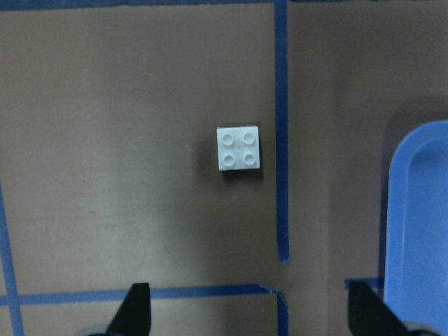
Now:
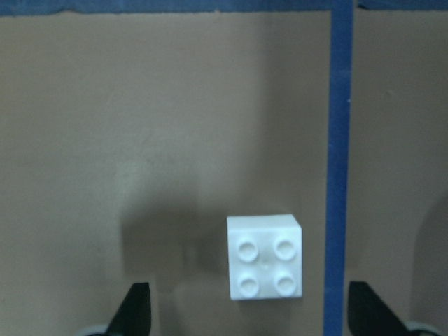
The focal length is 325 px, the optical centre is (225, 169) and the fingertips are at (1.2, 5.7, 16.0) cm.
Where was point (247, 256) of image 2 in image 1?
[228, 143]
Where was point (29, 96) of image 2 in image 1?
[101, 55]
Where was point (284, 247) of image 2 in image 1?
[248, 137]
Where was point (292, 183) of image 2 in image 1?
[254, 106]
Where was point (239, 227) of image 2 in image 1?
[223, 128]
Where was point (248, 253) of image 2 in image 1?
[228, 141]
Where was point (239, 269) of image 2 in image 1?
[223, 151]
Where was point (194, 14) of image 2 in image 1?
[195, 5]
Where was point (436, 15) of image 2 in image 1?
[335, 5]
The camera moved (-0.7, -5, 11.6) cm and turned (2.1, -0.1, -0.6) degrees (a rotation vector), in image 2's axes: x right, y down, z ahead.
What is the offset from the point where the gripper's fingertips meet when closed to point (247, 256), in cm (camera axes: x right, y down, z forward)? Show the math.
In image 1: (228, 143)
Lens distortion: small
Corrected for the turn = (228, 143) rotated by (-2.1, 0.1, 0.6) degrees = (229, 155)
Shift in y = 155 - 256 = -101 px
Pixels from centre = 155 - 169 = -14 px
Depth = (focal length × move down - pixels from centre × move ahead) / shift = (325 × (-5) - (-14) × 11.6) / (-101) = (-1625 - (-162.4)) / (-101) = -1462.6 / (-101) = 14.5 cm
Right of the camera = (x - centre x) × depth / focal length = (247 - 225) × 14.5 / 325 = 1.0 cm
Down from the camera = (y - centre y) × depth / focal length = (256 - 169) × 14.5 / 325 = 3.9 cm
Offset = (right, down, depth) - fingertips = (1.0, 3.9, 14.5) - (1.2, 5.7, 16.0) = (-0.2, -1.8, -1.5) cm
If I closed now, would that point be between the fingertips? no
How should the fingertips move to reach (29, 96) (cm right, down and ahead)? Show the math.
In image 1: (101, 55)
Lens distortion: small
Corrected for the turn = (101, 55) rotated by (-2.1, 0.1, 0.6) degrees = (104, 67)
Shift in x = 104 - 29 = 75 px
Pixels from centre = 104 - 225 = -121 px
Depth = (focal length × move right - pixels from centre × move ahead) / shift = (325 × (-0.7) - (-121) × 11.6) / 75 = (-227.5 - (-1403.6)) / 75 = 1176.1 / 75 = 15.7 cm
Right of the camera = (x - centre x) × depth / focal length = (29 - 225) × 15.7 / 325 = -9.5 cm
Down from the camera = (y - centre y) × depth / focal length = (96 - 169) × 15.7 / 325 = -3.5 cm
Offset = (right, down, depth) - fingertips = (-9.5, -3.5, 15.7) - (1.2, 5.7, 16.0) = (-10.7, -9.2, -0.3) cm
If I closed now, would that point be between the fingertips? no
